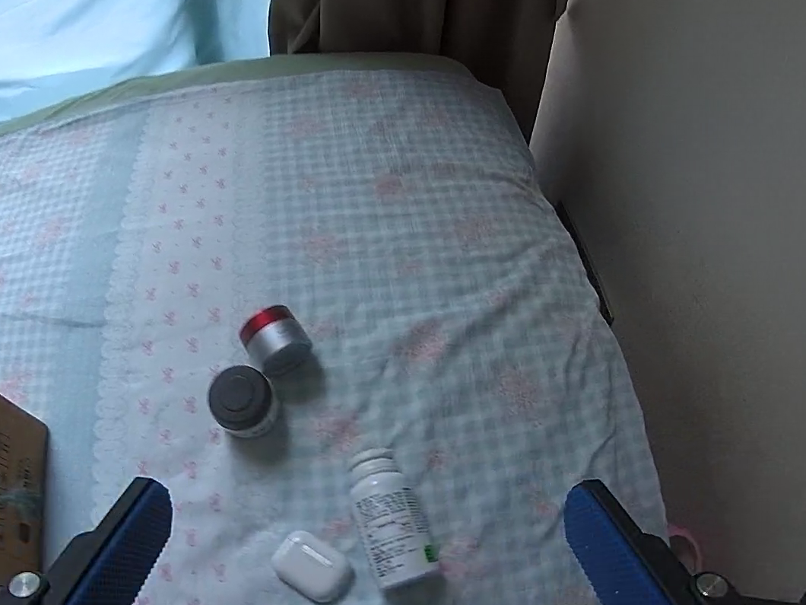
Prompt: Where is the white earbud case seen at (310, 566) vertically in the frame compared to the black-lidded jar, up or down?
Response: Down.

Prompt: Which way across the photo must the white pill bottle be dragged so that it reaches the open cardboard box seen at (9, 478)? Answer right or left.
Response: Left.

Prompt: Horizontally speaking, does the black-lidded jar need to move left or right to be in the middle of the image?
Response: Right.

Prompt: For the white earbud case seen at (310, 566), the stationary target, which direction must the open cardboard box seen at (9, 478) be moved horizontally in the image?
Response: Right.

